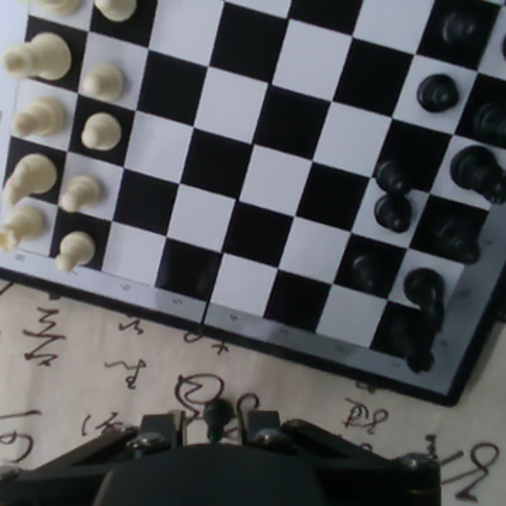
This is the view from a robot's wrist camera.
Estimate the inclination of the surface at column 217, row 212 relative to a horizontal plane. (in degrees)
1
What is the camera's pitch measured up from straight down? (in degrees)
19
